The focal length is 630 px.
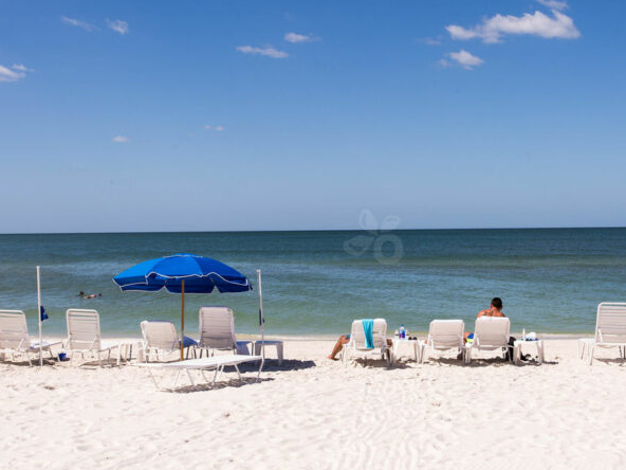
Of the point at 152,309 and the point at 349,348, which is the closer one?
the point at 349,348

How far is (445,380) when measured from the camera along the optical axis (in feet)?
26.6

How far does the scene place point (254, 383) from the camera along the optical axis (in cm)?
817

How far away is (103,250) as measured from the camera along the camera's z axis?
7875 centimetres

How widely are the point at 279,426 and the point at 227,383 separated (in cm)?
235

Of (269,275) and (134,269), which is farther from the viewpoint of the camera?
(269,275)

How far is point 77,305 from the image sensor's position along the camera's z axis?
23.2 metres

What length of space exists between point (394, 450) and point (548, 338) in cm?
943

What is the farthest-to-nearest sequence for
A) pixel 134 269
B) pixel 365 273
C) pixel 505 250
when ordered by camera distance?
pixel 505 250 > pixel 365 273 > pixel 134 269

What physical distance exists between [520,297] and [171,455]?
19.2 metres

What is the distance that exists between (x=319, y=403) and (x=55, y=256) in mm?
63795

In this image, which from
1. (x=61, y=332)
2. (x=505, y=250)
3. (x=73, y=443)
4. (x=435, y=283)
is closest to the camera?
(x=73, y=443)

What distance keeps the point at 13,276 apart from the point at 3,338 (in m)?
31.1

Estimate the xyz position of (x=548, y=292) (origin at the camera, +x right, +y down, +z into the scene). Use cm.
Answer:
(932, 230, 2407)

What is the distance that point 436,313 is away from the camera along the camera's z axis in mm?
18793

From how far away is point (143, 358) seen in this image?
398 inches

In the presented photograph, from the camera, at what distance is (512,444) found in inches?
204

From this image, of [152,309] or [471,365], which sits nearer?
[471,365]

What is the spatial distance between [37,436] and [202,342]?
3.74 meters

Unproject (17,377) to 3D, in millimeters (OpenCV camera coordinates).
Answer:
(-4009, 1954, 9029)

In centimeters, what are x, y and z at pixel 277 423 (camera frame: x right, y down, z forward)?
(-32, 181, 606)

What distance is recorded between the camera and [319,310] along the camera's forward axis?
19984 millimetres

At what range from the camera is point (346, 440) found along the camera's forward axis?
550 cm
